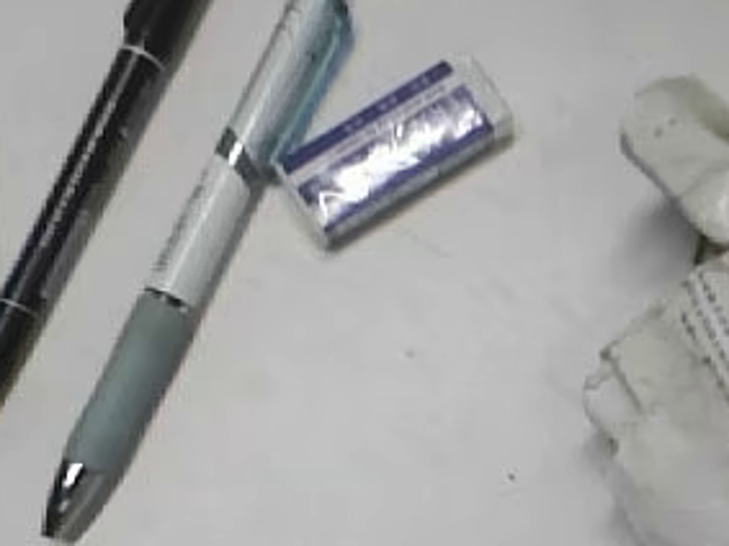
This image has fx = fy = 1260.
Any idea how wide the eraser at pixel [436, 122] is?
0.8 in

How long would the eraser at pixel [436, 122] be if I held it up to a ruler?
1.9 in

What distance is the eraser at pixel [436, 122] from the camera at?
10.4 in

